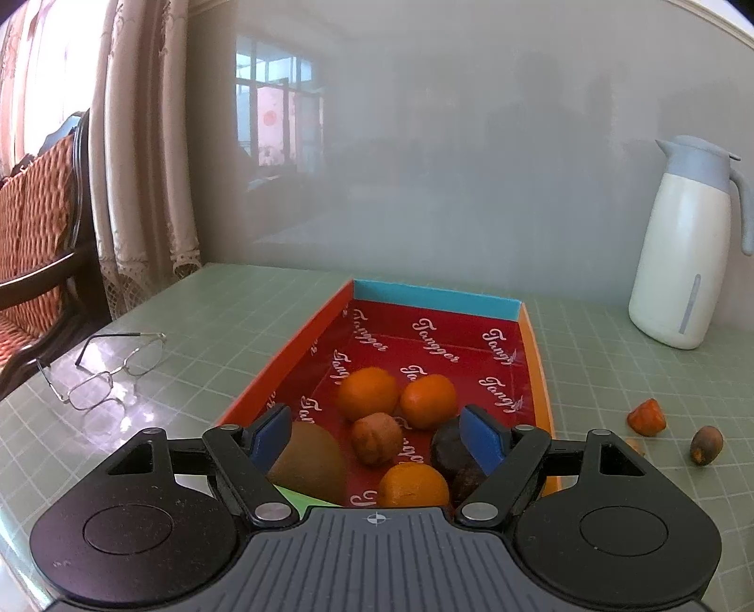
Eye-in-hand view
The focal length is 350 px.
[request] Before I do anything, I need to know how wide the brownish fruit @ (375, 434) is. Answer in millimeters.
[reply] approximately 32 millimetres
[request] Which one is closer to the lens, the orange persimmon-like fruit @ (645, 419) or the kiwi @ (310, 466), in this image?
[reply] the kiwi
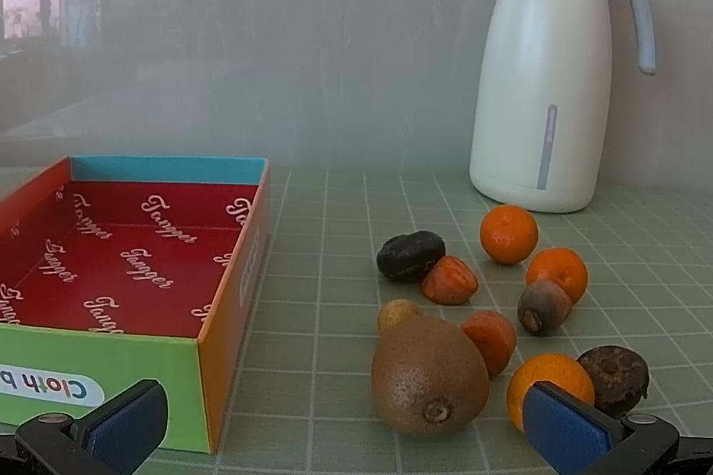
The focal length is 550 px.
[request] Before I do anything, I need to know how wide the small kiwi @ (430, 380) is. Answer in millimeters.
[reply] approximately 50 millimetres
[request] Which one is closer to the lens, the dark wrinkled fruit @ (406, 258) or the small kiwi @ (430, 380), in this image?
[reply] the small kiwi
